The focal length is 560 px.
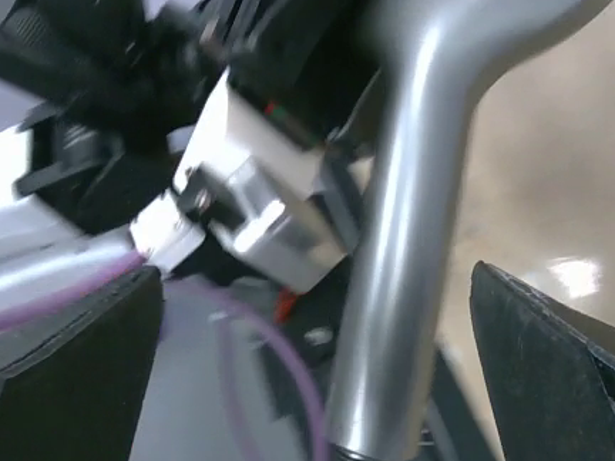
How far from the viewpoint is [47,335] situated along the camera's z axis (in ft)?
0.313

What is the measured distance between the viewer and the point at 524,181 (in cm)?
34.1

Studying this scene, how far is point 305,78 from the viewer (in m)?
0.211

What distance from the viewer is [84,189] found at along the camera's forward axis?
0.978 ft

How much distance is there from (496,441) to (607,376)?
11.00 inches

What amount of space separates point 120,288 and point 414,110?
10.7 cm

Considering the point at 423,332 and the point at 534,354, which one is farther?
the point at 423,332

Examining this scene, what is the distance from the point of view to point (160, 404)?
607 millimetres

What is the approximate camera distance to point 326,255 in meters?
0.211

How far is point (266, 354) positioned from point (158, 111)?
0.268 metres

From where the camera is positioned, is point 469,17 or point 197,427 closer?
point 469,17

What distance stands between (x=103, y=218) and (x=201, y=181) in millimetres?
148

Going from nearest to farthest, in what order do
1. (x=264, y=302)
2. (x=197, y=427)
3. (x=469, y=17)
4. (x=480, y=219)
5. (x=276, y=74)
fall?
(x=469, y=17), (x=276, y=74), (x=480, y=219), (x=264, y=302), (x=197, y=427)

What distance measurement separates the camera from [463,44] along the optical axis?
0.576 feet

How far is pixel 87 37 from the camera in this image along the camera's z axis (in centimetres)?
23.9

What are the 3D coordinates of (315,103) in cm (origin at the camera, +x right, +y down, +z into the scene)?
(0.3, -5.0, 21.8)

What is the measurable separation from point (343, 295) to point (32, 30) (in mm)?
281

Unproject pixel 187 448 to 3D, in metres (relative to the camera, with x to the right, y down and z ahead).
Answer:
(-0.117, 0.212, 0.553)

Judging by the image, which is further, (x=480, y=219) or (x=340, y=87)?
(x=480, y=219)

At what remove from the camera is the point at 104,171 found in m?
0.290

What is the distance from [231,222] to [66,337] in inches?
3.99

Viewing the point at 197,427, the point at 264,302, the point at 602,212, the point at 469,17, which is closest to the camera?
the point at 469,17

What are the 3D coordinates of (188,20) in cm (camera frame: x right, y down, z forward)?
(-5.3, -9.4, 24.9)
